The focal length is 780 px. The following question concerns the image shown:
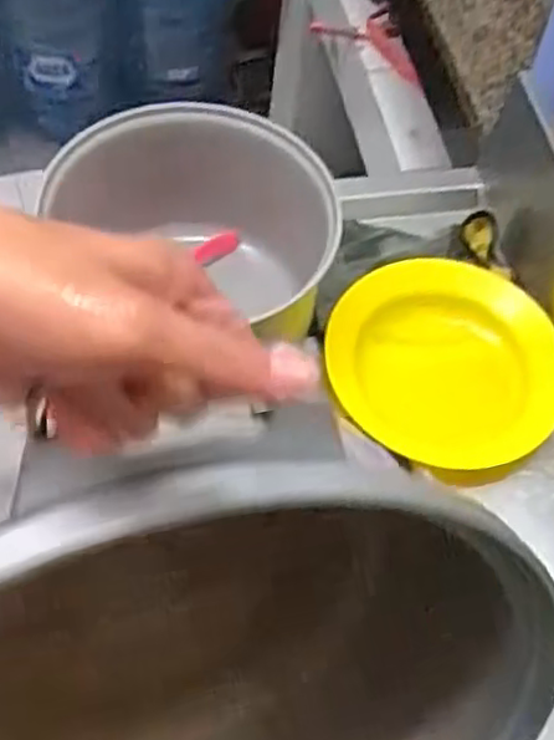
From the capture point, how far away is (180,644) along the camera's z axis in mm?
613

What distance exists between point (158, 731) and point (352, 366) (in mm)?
371

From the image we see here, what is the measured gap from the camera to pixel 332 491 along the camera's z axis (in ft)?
1.05

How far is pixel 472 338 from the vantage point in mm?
736

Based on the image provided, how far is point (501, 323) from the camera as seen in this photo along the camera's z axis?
2.411ft

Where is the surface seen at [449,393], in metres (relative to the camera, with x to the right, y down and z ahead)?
(0.155, 0.026, 0.720)

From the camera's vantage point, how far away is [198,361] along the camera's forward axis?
0.792 feet

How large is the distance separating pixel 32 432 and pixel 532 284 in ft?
2.10

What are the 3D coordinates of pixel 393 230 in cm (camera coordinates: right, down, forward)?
(11.6, -13.3, 83.7)

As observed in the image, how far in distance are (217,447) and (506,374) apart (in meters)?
0.46

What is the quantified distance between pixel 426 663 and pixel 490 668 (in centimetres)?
4.9

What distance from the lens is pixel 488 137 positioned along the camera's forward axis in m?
0.88

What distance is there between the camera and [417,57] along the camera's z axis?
1.44 meters

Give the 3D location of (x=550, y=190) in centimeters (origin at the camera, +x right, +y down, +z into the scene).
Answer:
(27.2, -16.9, 83.8)

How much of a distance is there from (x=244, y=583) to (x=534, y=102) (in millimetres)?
567

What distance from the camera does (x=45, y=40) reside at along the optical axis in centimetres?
187.2

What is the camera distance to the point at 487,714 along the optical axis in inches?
21.00
